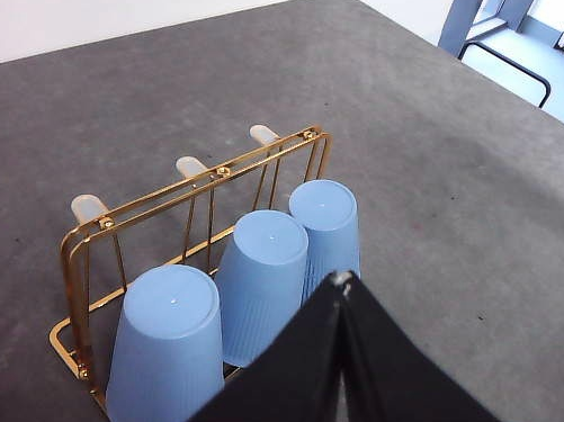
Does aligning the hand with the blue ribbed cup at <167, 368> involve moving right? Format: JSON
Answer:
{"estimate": false}
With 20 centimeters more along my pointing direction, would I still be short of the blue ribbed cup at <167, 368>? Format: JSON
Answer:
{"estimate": false}
